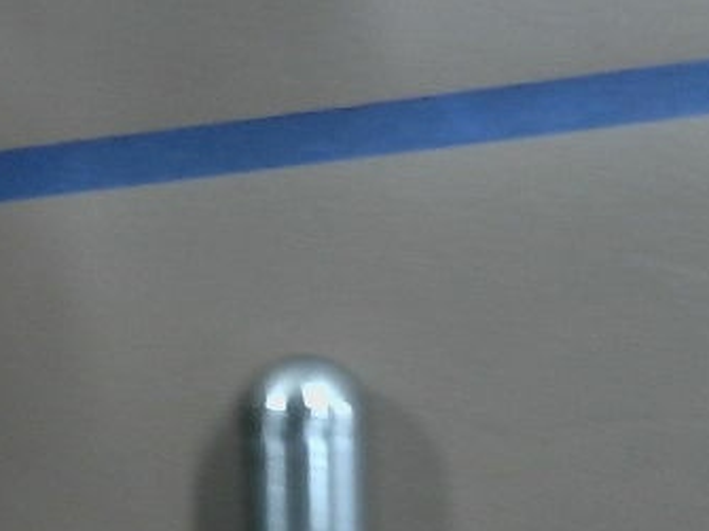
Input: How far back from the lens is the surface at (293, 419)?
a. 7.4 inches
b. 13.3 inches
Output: a
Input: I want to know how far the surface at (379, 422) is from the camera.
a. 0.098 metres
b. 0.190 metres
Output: b
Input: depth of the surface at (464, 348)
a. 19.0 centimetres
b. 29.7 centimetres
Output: a
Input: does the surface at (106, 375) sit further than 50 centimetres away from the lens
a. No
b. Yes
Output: a
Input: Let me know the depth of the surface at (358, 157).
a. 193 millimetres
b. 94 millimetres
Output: a
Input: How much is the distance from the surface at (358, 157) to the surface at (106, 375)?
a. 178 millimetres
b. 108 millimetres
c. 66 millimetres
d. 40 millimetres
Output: c
